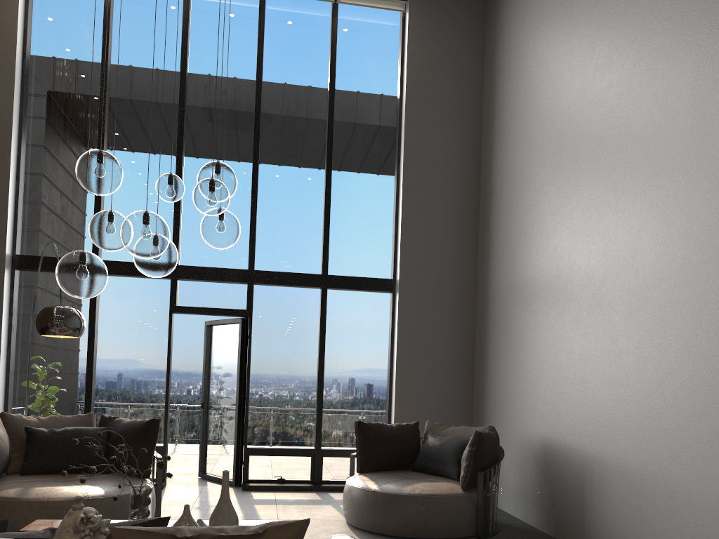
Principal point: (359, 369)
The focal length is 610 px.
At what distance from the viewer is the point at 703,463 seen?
3.50m

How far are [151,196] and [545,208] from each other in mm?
4353

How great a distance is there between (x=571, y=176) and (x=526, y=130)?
1.20m

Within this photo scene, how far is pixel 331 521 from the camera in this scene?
18.0ft

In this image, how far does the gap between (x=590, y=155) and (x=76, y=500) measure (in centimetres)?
478

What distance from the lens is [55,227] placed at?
6869 mm

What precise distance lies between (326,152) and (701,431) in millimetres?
5361

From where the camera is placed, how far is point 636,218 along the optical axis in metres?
4.24

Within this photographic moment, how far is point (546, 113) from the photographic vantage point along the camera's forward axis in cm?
568

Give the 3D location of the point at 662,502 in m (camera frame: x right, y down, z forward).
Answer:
(1.89, 0.83, 3.84)

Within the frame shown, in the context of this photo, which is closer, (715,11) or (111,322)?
(715,11)

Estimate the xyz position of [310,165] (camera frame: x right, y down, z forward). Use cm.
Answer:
(-58, -244, 734)

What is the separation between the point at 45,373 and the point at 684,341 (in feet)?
20.6

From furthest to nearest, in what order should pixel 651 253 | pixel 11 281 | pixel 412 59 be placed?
pixel 412 59 → pixel 11 281 → pixel 651 253

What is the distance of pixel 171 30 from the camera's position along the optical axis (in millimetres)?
7116

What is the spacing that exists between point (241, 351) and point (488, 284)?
2.94 meters

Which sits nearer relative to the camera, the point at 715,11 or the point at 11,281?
the point at 715,11

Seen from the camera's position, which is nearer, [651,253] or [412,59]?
[651,253]

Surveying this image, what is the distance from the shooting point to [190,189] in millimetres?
7114

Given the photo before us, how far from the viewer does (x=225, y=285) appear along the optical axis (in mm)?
7156

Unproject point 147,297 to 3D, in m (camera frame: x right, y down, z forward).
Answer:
(-2.42, -0.82, 7.01)

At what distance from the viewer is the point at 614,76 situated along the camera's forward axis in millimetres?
4585

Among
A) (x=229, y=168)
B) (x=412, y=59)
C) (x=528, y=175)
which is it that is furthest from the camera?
(x=412, y=59)
